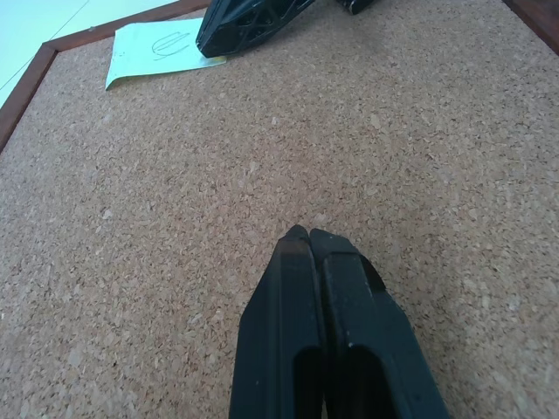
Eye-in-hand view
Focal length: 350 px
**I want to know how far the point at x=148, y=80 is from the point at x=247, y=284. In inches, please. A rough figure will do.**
5in.

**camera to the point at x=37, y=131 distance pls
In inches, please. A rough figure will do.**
7in.

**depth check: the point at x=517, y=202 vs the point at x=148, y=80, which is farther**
The point at x=148, y=80.

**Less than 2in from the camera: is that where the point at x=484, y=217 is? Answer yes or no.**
No.

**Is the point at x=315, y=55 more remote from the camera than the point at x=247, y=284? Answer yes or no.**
Yes.

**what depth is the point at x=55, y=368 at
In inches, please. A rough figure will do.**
4in.

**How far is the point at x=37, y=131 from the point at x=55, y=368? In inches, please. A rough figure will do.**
5in.

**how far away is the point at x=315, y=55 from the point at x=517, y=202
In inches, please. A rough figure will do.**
4in.

